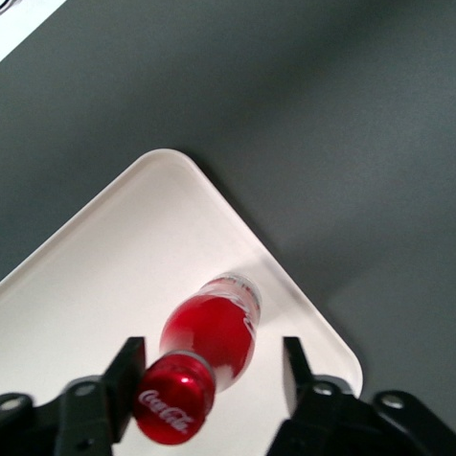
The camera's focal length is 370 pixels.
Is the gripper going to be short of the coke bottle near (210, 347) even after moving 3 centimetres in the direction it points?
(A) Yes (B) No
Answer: (B) No
